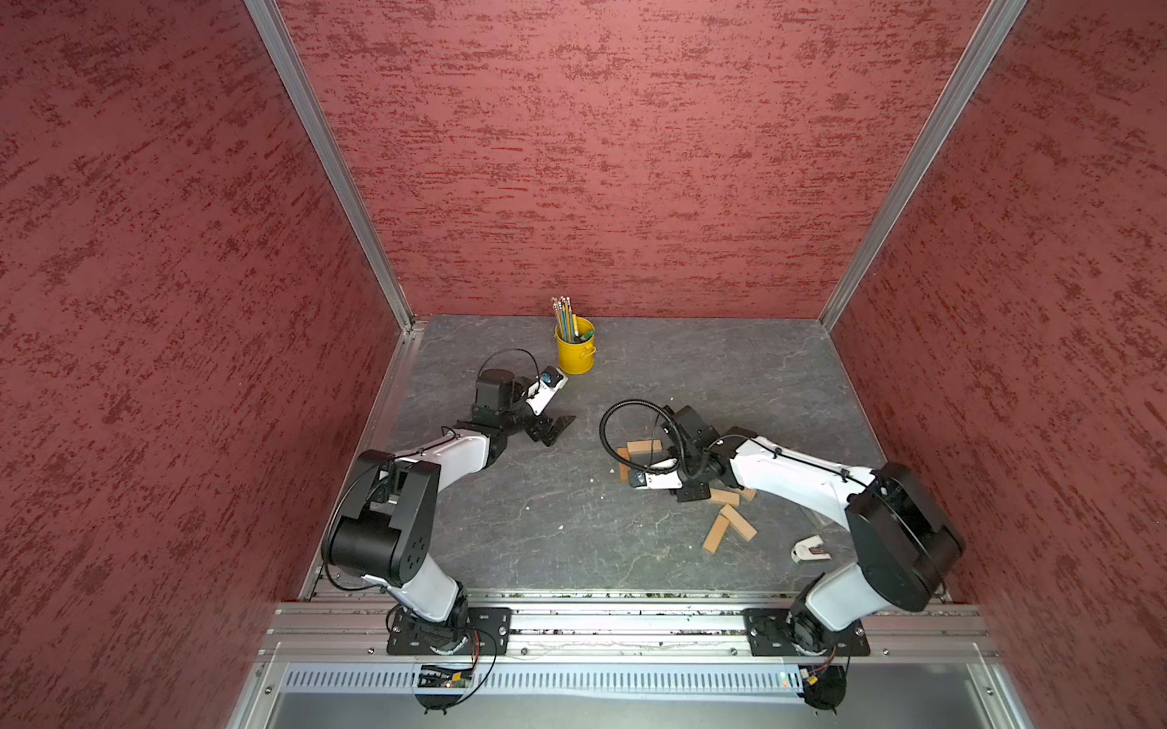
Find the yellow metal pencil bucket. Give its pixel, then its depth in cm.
(575, 359), 107.7 cm
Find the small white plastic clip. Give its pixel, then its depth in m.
(807, 549), 0.826 m
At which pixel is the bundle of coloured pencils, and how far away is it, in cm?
(567, 321), 104.3 cm
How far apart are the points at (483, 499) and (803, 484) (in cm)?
62.9
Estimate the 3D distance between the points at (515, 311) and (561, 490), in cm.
56.0
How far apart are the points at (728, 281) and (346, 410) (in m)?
0.986
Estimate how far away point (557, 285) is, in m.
1.181
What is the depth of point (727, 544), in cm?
85.8
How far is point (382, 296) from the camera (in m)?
1.166
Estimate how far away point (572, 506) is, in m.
0.902
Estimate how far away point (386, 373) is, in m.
1.181
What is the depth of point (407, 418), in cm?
103.2
